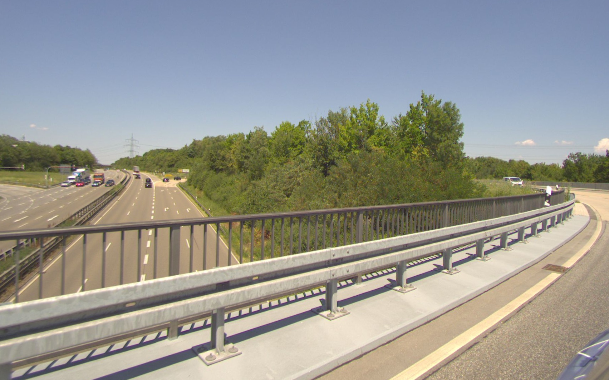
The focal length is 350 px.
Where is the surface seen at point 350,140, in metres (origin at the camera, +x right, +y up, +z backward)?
(5.81, 5.97, -44.22)

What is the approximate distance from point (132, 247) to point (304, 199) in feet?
56.7

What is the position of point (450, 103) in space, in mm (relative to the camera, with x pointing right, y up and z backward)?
(12521, 7203, -30334)

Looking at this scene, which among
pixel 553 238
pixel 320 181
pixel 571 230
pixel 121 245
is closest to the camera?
pixel 553 238

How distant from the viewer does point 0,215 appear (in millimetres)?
50199

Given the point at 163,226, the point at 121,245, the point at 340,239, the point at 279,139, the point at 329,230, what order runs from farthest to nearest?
the point at 279,139, the point at 163,226, the point at 121,245, the point at 329,230, the point at 340,239

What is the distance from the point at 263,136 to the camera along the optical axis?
7201cm

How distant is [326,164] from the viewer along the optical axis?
4351cm

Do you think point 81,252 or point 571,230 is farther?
point 81,252

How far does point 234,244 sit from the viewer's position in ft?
120

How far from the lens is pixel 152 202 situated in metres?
69.4

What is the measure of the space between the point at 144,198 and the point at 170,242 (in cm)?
4580

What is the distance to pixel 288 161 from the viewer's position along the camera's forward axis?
56167 millimetres

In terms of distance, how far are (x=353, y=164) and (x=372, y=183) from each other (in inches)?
265

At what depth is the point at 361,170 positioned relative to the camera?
32.8 metres

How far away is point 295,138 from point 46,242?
48872 mm

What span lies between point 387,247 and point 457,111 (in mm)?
13137

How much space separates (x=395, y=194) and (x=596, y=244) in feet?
62.3

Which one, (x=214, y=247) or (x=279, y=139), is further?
(x=279, y=139)

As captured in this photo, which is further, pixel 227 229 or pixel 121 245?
pixel 227 229

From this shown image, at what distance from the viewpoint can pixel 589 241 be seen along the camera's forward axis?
29.3ft

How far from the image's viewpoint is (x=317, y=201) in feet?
111

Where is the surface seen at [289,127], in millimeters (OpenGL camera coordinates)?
(-3028, 12503, -72940)
